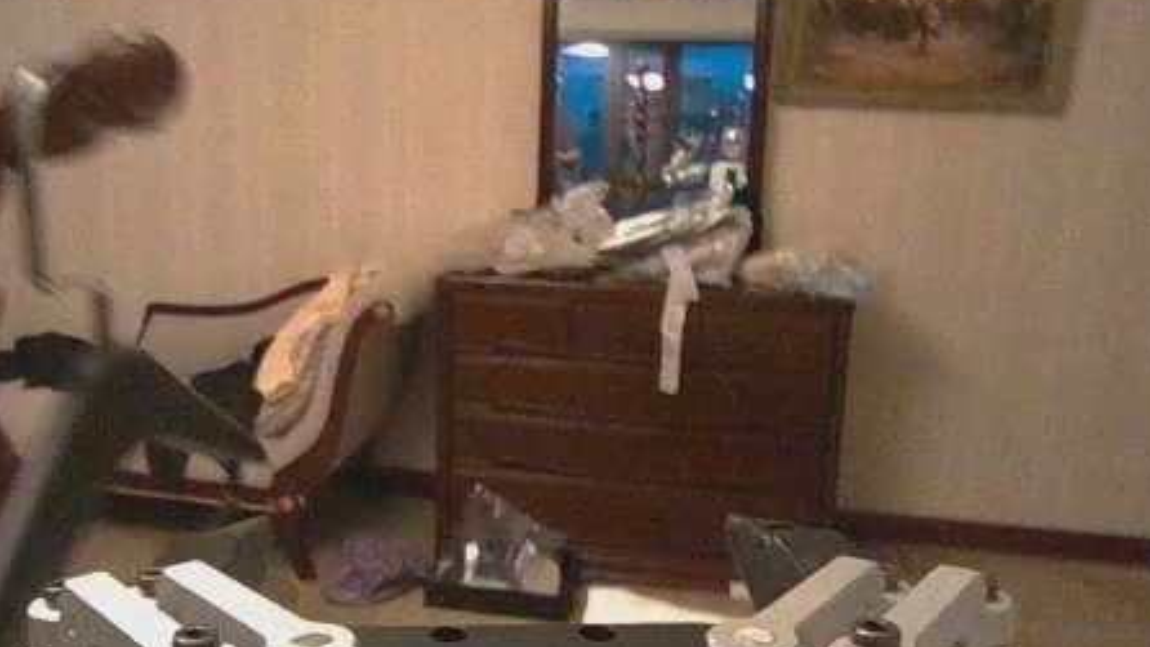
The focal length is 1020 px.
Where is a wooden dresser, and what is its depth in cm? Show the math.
Location: (555, 418)
Endpoints: (440, 421), (840, 440)
Span in the image = √((840 − 440)² + (440 − 421)²) = 400 px
True span ≈ 115.7 cm
Distance = focal length × true span ÷ span in the image = 1020 × 115.7 ÷ 400 = 295.0 cm
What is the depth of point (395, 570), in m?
2.951
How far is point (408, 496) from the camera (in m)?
3.662
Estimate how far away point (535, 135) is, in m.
3.401
